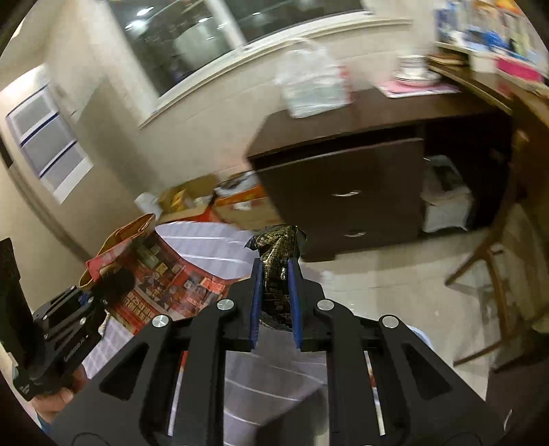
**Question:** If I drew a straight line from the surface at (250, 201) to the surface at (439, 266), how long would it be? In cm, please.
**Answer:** Roughly 96.9 cm

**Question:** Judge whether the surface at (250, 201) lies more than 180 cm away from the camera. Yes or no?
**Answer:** No

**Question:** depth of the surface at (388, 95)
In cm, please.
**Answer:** Roughly 62.2 cm

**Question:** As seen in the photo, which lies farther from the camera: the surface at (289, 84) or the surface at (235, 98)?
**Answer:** The surface at (235, 98)

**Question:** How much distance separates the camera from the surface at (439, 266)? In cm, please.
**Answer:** Roughly 72.2 cm

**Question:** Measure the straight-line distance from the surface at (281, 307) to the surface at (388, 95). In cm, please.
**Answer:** Roughly 81.9 cm

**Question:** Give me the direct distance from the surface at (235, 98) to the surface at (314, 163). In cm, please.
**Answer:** Roughly 60.1 cm

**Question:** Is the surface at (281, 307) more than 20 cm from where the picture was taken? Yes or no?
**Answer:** No

